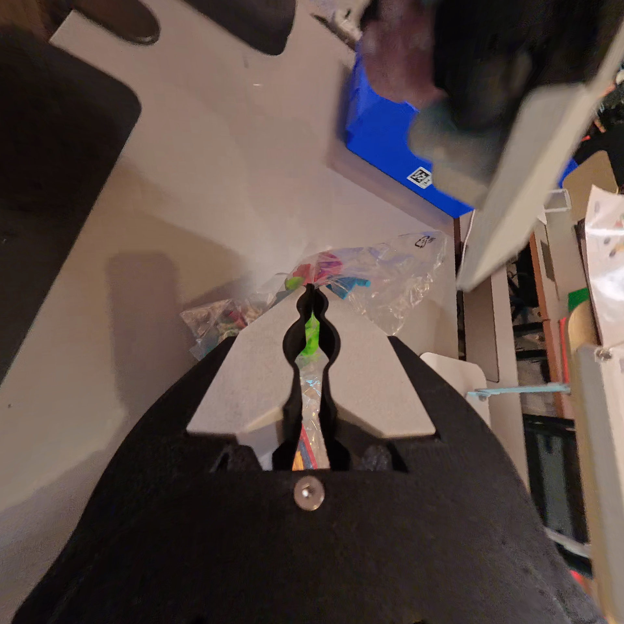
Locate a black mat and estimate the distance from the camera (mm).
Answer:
(50,169), 201 mm

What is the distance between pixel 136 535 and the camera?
4.4 centimetres

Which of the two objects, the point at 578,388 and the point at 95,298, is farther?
the point at 578,388

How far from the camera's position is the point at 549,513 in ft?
3.424

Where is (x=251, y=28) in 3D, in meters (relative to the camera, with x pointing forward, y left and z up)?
(0.340, 0.079, 0.368)

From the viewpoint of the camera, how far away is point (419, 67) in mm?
122

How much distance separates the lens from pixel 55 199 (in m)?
0.200

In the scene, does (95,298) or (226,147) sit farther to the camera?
(226,147)

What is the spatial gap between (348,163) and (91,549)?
0.456 meters

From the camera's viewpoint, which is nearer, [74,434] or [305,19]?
[74,434]

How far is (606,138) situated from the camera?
5.502 ft

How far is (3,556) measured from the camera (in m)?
0.161

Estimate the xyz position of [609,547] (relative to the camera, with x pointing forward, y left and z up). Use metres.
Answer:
(0.204, -0.232, -0.183)

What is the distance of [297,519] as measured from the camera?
46 mm

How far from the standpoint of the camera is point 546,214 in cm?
173.0

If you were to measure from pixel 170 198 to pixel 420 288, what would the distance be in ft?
0.819

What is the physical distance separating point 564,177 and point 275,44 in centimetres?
217.2

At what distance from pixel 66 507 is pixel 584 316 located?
0.483 m
